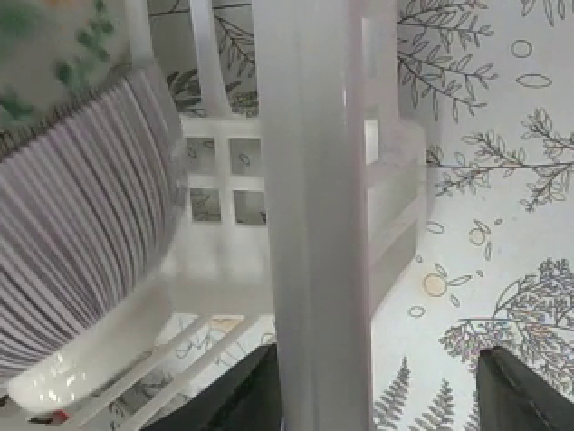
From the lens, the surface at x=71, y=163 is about 6.2 inches away.
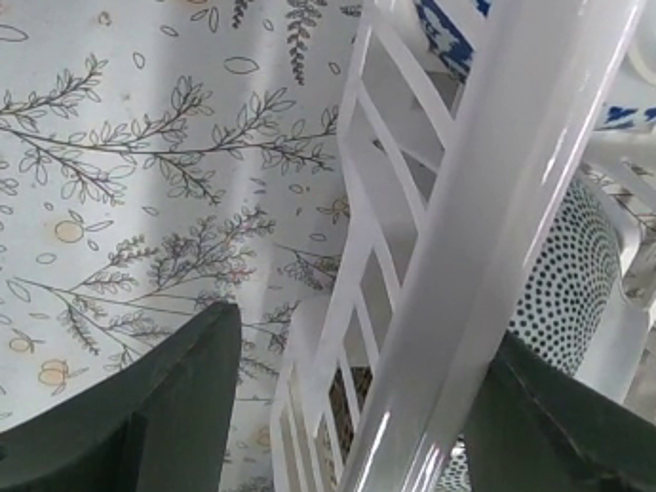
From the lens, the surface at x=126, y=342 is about 11.5 inches away.
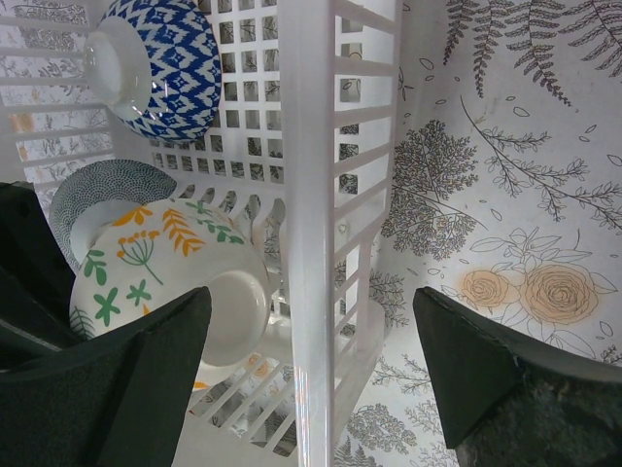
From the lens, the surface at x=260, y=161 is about 11.7 inches away.
